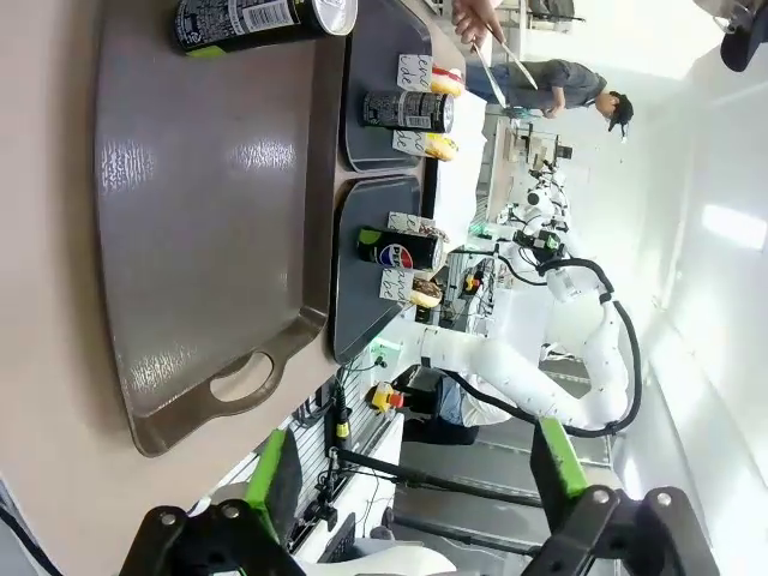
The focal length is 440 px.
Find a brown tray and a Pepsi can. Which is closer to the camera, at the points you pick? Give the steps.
Brown tray: at (217, 147), depth: about 30.9 cm
Pepsi can: at (393, 249), depth: about 59.4 cm
Depths: 30.9 < 59.4
Closer: brown tray
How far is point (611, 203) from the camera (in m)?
3.83
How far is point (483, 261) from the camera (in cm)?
272.3
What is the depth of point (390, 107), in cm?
50.2
